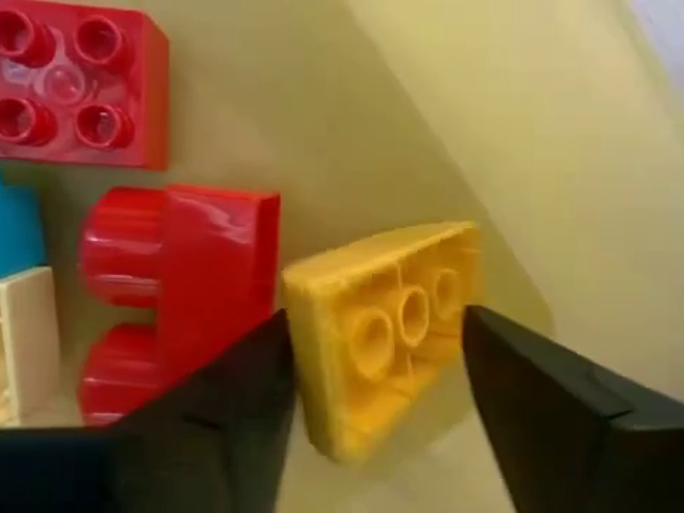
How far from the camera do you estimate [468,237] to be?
119mm

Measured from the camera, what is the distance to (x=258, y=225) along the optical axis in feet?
0.316

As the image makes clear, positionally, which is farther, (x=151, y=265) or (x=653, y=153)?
(x=653, y=153)

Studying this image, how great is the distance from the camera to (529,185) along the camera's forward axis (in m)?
0.129

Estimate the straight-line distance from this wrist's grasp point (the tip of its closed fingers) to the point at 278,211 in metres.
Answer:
0.040

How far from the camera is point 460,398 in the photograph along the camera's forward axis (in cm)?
13.5

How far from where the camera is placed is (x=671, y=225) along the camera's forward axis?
13.4cm

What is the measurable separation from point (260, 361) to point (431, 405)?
73 millimetres

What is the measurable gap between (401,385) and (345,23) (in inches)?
3.54

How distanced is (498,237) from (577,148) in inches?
1.31

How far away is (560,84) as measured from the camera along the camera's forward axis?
0.413 feet

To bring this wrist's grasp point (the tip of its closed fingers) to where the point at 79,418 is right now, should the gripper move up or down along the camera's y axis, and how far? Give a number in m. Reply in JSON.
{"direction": "down", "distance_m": 0.025}

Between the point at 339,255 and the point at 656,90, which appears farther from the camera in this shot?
the point at 656,90

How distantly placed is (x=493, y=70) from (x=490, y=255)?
50 millimetres

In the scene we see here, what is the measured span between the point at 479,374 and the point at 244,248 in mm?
57

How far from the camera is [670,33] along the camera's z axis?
0.416 ft

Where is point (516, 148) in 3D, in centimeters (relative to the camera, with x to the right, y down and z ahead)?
(4.8, -3.0, 12.7)

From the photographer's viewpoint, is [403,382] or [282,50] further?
[282,50]

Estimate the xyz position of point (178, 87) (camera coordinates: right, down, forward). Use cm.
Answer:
(-4.1, -4.3, 11.7)

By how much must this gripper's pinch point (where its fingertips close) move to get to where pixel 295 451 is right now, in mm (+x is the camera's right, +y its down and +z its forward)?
(-25, 38, 25)

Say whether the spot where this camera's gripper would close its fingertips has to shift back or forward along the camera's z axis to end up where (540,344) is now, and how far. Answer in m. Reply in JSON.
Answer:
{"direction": "back", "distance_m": 0.023}

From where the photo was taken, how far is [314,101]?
0.396 feet

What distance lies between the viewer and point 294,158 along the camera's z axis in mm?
122

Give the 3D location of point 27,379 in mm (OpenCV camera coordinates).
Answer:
(-70, 28, 104)
